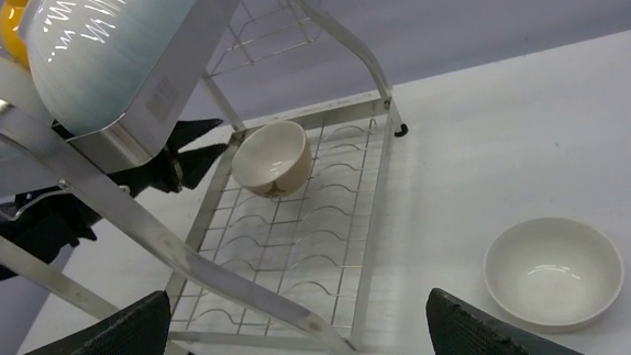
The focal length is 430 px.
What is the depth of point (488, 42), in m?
0.665
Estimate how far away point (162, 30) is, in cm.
22.5
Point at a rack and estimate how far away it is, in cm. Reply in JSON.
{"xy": [75, 166], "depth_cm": 24.7}
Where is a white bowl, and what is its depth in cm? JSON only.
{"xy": [553, 270], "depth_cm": 44.5}
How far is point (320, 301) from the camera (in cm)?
52.8
